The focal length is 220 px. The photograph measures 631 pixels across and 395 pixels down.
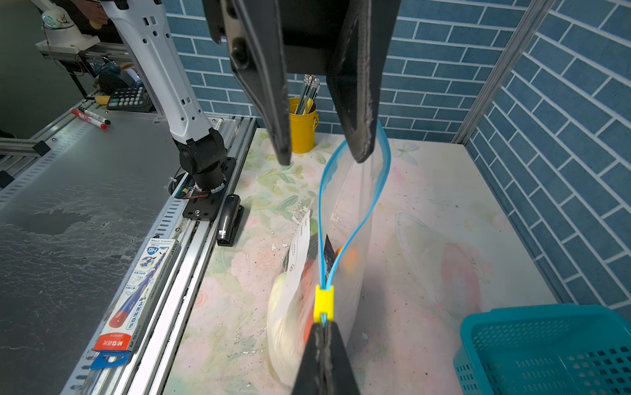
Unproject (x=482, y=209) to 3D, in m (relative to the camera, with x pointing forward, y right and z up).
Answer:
(0.589, 0.428, -0.007)

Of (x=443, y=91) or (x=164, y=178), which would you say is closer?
(x=164, y=178)

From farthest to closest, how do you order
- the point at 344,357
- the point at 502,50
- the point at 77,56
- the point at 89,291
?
the point at 77,56
the point at 502,50
the point at 89,291
the point at 344,357

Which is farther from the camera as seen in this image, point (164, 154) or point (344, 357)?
point (164, 154)

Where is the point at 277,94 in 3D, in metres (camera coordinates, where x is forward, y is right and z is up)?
(0.078, -0.015, 0.037)

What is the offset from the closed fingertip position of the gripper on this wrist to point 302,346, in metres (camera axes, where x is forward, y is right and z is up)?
(0.099, -0.015, -0.063)

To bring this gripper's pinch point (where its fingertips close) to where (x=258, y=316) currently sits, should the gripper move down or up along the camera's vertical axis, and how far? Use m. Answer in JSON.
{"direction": "down", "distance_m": 0.131}

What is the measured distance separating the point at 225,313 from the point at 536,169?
0.75m

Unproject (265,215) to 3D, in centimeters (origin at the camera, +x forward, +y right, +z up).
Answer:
(52.5, -13.2, -2.0)

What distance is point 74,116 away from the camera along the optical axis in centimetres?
68.9

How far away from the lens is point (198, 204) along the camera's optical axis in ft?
1.68

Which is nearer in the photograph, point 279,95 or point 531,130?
point 279,95

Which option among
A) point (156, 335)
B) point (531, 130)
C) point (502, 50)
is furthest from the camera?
point (502, 50)

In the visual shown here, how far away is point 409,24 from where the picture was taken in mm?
573

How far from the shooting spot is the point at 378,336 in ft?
1.27

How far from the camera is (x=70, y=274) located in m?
0.41

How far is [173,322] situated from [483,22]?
0.93m

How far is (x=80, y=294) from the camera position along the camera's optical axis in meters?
0.39

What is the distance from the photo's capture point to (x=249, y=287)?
422 mm

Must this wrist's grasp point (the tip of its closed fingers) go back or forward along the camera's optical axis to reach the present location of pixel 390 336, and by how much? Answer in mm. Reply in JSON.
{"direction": "forward", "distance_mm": 296}

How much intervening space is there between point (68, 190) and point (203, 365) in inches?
20.46

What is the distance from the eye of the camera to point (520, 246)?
0.53m

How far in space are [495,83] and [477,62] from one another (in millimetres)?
82

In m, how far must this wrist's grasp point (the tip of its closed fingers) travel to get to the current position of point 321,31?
0.14

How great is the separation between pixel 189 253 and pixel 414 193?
0.56m

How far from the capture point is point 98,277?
41.0cm

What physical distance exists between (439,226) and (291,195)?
0.37 meters
